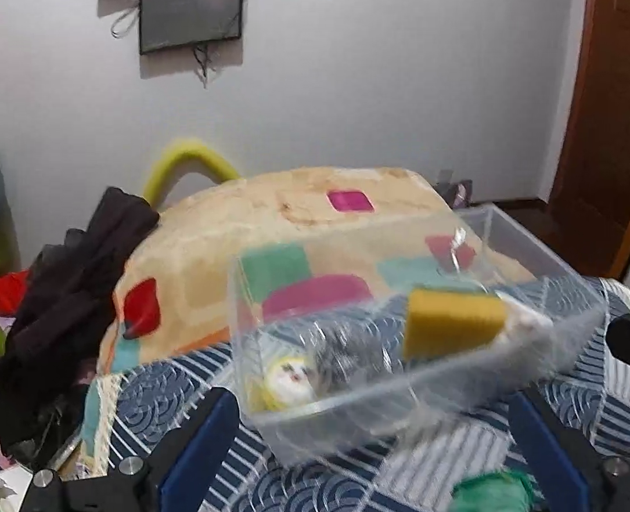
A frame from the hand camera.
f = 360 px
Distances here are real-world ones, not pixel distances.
how far is it the spot at (289, 87) to the spot at (562, 334)
=> Around 1.42 meters.
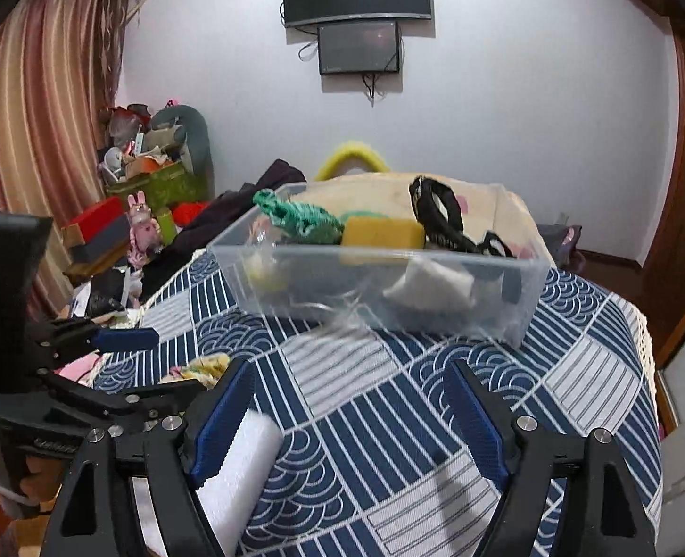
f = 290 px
how far is it the spot at (491, 191) to the spot at (156, 116)
=> Around 2.01 meters.
